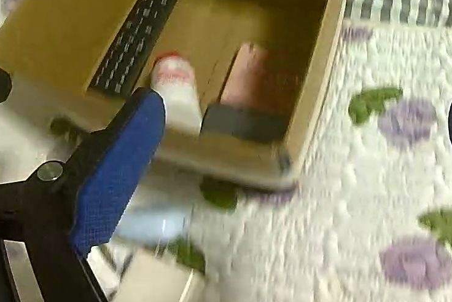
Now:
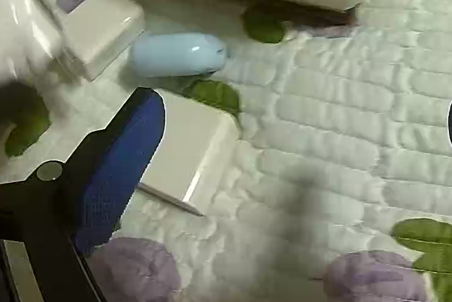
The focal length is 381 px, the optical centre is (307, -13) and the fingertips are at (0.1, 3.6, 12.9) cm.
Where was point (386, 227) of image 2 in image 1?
out of view
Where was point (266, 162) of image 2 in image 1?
out of view
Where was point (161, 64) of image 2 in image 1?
[138, 236]
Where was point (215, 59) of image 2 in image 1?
[181, 230]
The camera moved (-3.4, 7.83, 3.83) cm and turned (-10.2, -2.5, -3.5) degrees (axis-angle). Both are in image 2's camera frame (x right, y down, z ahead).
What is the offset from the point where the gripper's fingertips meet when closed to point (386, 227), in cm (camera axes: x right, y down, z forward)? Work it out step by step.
Same point in image 1: out of view, so can't triangulate
Depth by eye ≈ 14.6 cm
Right of the camera ≈ 3.6 cm
Down from the camera ≈ 11.0 cm
From the fingertips = (right, down, depth) - fingertips = (3.6, 11.0, 14.6) - (0.1, 3.6, 12.9) = (3.5, 7.4, 1.7) cm
Would the fingertips close on that exact spot? no
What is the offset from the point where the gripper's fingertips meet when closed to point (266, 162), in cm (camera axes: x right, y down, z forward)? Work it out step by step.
Same point in image 1: out of view, so can't triangulate
Depth by eye ≈ 17.1 cm
Right of the camera ≈ -2.0 cm
Down from the camera ≈ 8.5 cm
From the fingertips = (right, down, depth) - fingertips = (-2.0, 8.5, 17.1) - (0.1, 3.6, 12.9) = (-2.1, 4.9, 4.2) cm
Would the fingertips close on that exact spot? no
